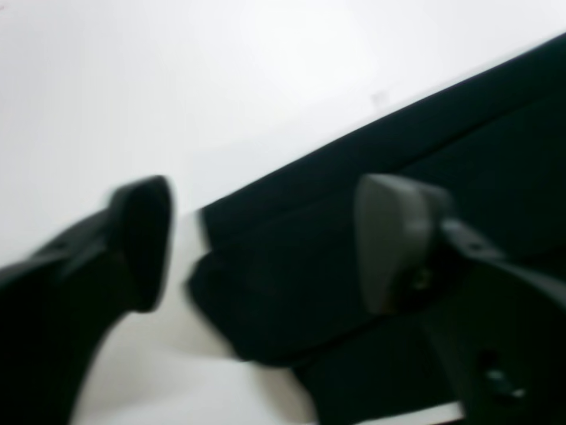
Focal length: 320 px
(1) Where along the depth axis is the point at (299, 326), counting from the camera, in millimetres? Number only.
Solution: 194
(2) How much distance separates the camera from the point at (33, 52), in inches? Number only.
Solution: 8.7
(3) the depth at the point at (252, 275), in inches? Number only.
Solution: 7.9
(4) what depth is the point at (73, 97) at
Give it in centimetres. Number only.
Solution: 21.5
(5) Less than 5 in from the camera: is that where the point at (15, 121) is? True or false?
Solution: False.
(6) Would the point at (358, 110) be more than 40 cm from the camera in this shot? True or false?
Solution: False.
